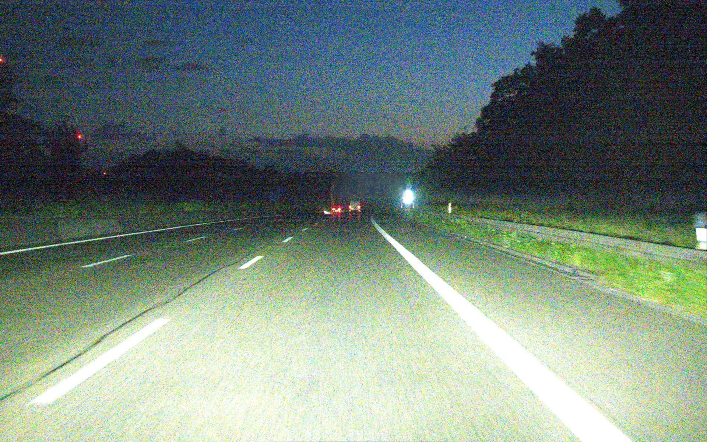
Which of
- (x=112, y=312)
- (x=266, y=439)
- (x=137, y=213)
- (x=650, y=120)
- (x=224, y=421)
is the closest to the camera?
(x=266, y=439)

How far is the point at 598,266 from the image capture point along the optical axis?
2507 centimetres

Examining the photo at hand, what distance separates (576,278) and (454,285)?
3.05 m

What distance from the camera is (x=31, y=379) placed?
1068 cm

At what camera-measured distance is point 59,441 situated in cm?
804

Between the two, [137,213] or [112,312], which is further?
[137,213]

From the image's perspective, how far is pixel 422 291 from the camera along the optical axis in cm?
2066

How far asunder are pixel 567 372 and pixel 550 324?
13.6ft

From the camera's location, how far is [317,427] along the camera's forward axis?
858 cm

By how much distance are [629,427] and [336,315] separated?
27.2 feet

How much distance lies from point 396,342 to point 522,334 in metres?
1.64

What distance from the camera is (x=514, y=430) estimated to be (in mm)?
8412

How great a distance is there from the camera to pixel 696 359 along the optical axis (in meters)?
12.2

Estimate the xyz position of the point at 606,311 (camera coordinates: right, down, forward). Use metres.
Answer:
(3.49, 1.29, 17.24)

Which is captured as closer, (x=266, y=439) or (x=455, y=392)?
(x=266, y=439)

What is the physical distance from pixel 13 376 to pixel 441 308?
7827mm

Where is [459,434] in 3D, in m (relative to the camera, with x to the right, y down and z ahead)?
(0.72, 1.44, 8.43)

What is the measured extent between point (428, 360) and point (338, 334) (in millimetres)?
2340

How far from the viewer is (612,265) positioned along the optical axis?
944 inches

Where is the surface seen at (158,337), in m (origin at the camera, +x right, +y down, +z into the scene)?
(-2.13, 1.33, 13.97)

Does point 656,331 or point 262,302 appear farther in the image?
point 262,302

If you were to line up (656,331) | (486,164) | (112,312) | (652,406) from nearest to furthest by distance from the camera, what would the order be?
(652,406) → (656,331) → (112,312) → (486,164)

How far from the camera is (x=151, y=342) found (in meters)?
13.5
